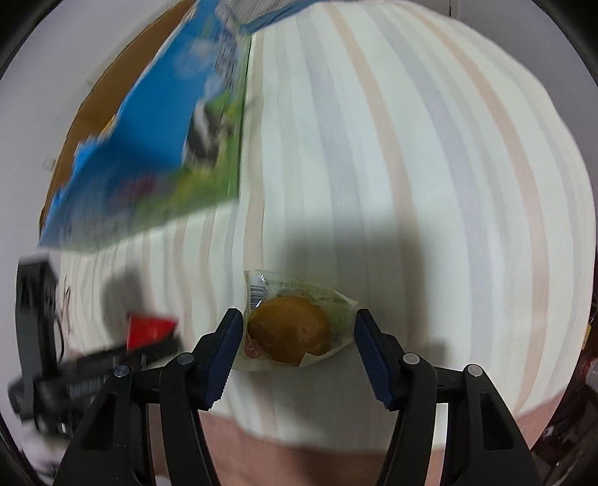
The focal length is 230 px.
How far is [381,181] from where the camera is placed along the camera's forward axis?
4.49 inches

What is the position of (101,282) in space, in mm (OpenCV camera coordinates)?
(-257, 40, 220)

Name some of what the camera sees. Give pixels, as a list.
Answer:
- clear-wrapped bun (290, 329)

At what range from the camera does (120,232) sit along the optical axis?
18.3cm

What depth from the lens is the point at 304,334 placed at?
0.346ft

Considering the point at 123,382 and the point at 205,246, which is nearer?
the point at 123,382

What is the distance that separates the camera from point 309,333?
106 mm

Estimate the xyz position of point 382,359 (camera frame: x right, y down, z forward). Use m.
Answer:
(0.032, 0.040, 0.075)

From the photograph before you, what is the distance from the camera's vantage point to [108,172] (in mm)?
87

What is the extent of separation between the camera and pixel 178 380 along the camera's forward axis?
59 mm

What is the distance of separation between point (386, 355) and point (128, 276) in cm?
24.2

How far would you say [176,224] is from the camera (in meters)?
0.174

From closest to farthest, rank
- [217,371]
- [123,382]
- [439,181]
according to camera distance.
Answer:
[123,382]
[217,371]
[439,181]

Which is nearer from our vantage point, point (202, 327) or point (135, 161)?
point (135, 161)

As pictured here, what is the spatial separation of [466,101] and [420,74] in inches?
1.42

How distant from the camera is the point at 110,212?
0.134 metres

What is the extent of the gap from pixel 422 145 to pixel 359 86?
2.42 inches

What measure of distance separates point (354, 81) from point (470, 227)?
11.9cm
